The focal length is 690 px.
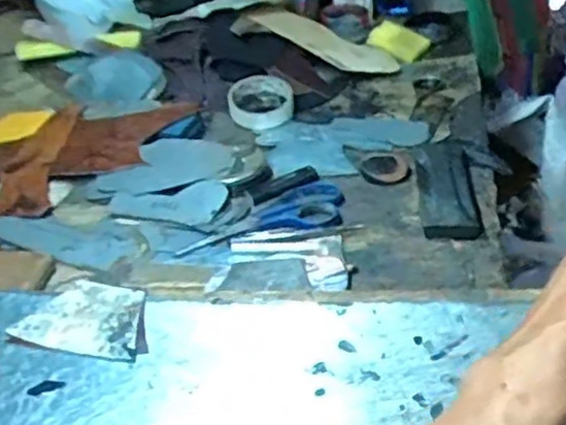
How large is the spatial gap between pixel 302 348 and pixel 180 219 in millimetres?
249

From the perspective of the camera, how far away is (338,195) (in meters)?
0.713

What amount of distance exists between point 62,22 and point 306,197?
0.610m

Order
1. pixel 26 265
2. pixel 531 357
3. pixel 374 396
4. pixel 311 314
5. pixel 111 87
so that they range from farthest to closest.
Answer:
pixel 111 87 > pixel 26 265 > pixel 311 314 > pixel 374 396 > pixel 531 357

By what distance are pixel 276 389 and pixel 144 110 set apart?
0.504m

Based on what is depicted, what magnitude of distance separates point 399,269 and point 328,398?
17.2cm

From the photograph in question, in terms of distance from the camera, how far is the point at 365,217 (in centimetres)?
68.4

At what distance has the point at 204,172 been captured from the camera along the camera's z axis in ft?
2.479

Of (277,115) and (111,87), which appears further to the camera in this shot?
(111,87)

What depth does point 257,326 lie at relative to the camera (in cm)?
55.1

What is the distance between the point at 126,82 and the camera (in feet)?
3.454

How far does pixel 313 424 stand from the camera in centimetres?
46.8

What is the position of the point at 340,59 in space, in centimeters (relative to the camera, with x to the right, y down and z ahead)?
(8.4, -22.2, 99.5)

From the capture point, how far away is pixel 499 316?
1.661ft

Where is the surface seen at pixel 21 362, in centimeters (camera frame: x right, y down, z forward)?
(-20.9, 12.0, 55.7)

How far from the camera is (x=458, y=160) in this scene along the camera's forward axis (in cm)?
73.0

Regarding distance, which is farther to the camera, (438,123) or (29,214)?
(438,123)

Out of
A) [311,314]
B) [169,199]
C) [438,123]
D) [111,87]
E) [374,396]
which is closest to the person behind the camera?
[374,396]

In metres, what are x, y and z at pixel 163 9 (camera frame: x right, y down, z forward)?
(-0.200, -0.339, 1.159)

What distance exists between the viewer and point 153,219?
0.727 meters

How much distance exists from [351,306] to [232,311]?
3.94 inches

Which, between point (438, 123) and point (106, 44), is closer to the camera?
point (438, 123)

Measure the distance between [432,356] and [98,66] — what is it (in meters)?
0.766
